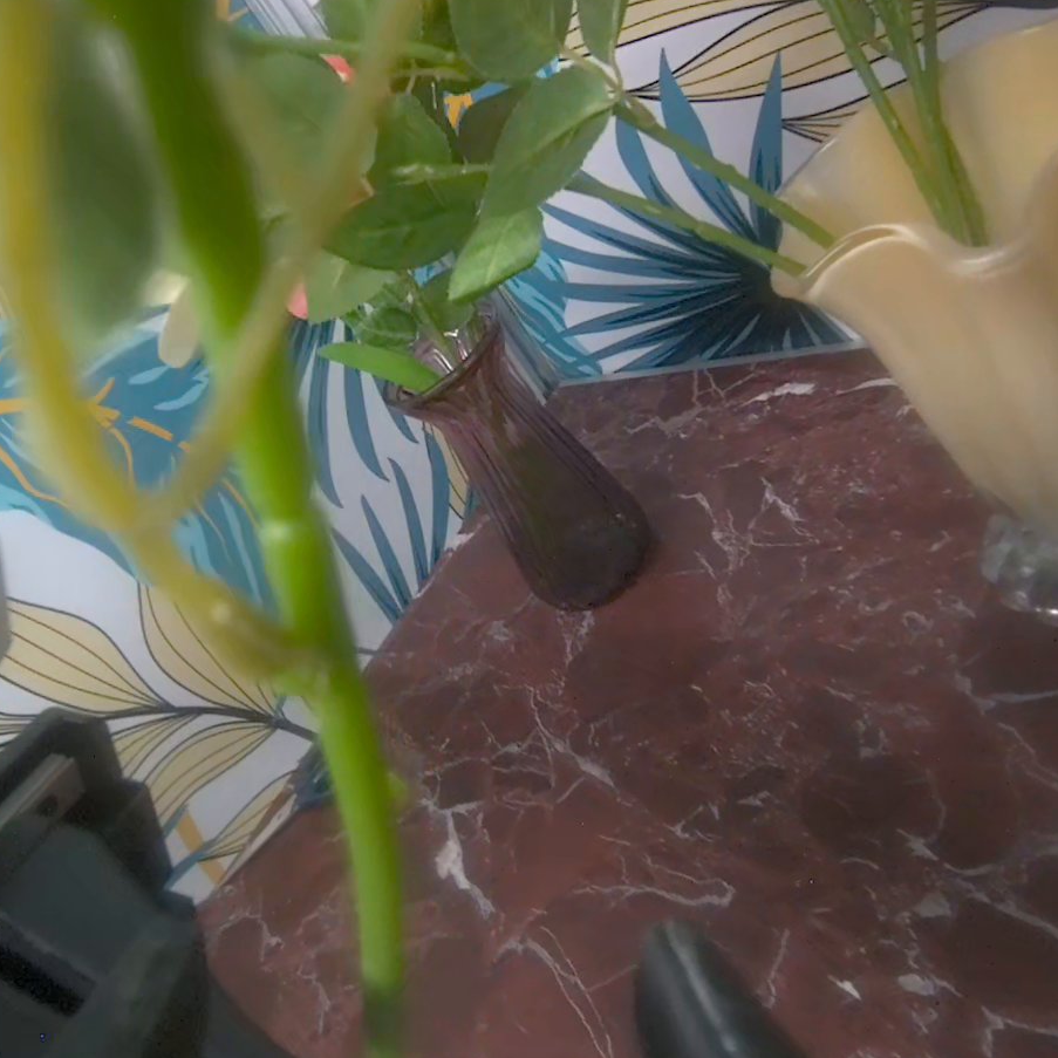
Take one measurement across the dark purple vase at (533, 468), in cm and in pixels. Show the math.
Actual size ≈ 7.7 cm
Endpoints: (486, 504), (574, 438)
Size in pixels = √((574 - 486)² + (504 - 438)²) = 110 px
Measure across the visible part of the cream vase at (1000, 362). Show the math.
Actual size ≈ 24.8 cm
Endpoints: (988, 576), (1019, 31)
Size in pixels = √((1019 - 988)² + (576 - 31)²) = 546 px
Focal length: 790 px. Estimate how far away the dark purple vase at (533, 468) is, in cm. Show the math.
Distance from the camera = focal length · actual size / size in pixels = 790 · 7.7 / 110 = 55.3 cm
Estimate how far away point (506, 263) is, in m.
0.291
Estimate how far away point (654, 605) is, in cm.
56.7
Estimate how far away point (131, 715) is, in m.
0.697
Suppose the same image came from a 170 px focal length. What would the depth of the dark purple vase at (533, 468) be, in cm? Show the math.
Distance from the camera = focal length · actual size / size in pixels = 170 · 7.7 / 110 = 11.9 cm
